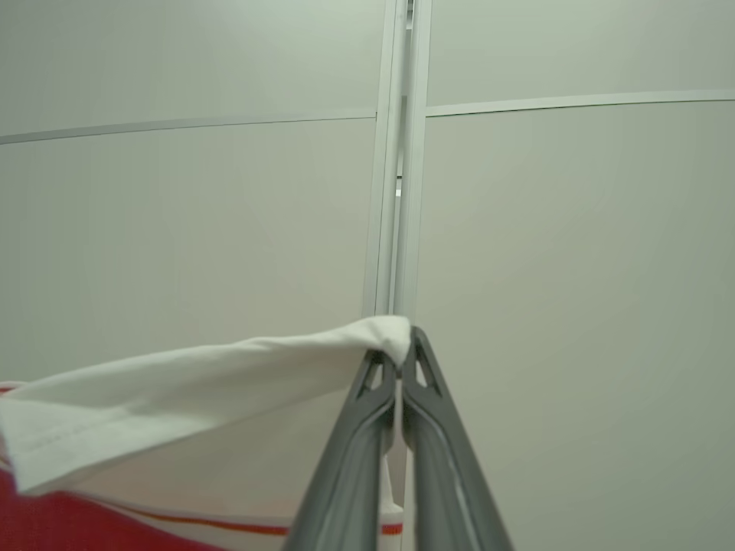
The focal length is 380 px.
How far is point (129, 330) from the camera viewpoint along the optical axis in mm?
624

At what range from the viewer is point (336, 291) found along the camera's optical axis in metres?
0.547

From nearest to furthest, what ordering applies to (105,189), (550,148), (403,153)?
(550,148) → (403,153) → (105,189)

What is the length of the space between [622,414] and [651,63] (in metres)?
0.452

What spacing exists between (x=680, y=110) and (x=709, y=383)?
33.7 centimetres

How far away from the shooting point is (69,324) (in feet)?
2.132

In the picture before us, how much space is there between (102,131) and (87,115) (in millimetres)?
45

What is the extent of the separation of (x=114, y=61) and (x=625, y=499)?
1057mm

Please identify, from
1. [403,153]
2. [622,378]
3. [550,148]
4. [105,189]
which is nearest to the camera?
[622,378]

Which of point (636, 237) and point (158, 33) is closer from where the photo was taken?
point (636, 237)

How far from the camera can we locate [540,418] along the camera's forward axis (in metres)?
0.422

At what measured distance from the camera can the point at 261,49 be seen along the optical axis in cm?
69.5

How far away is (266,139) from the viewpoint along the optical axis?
64.8 centimetres

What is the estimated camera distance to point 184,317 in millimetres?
604

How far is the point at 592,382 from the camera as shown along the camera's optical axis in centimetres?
41.6

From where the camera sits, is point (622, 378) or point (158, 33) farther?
point (158, 33)

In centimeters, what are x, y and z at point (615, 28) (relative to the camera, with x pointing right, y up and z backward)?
(33.8, 33.8, -50.9)

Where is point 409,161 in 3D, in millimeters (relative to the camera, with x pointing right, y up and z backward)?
(60, 164, -554)

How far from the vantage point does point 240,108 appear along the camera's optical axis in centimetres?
67.5

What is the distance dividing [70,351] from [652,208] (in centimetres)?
88.3

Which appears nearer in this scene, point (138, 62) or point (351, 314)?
point (351, 314)

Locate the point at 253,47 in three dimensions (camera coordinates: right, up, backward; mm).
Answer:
(-197, 396, -701)

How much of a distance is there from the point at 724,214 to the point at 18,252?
3.436ft
